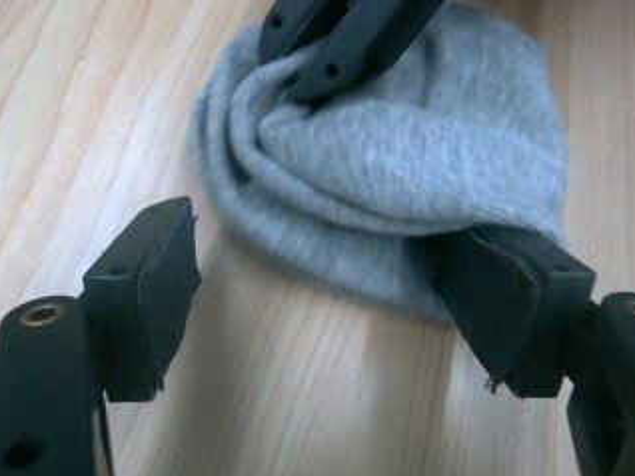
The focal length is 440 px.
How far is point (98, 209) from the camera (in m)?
0.114
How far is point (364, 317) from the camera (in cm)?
10.5
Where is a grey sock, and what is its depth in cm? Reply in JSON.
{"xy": [426, 155], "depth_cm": 7.7}
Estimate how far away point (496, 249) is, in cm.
7.2
